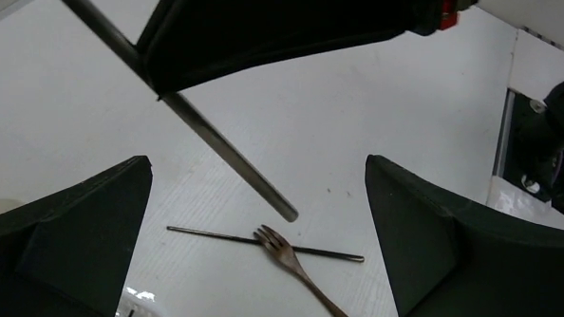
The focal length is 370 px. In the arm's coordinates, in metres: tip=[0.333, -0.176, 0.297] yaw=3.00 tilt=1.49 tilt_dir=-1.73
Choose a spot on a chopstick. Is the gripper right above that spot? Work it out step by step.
Chopstick: at (341, 255)
Going straight down, the gripper lands at: (206, 290)
Offset right in the image ≈ 0.150 m
Offset up in the image ≈ 0.043 m
Image right, in the arm's axes = (cos(yaw), sin(yaw)) = (cos(3.00), sin(3.00)) = (-0.990, 0.141)
Image up, in the arm's axes = (-sin(yaw), cos(yaw)) = (-0.141, -0.990)
Move = offset right × image right + offset up × image up = 0.150 × (-0.990, 0.141) + 0.043 × (-0.141, -0.990) = (-0.155, -0.021) m
Goal = tip + move = (0.333, -0.176) + (-0.155, -0.021) = (0.178, -0.197) m
Distance to move = √((-0.155)² + (-0.021)²) = 0.156 m
Lined up (within 0.02 m)? 0.156 ≥ 0.02, so no
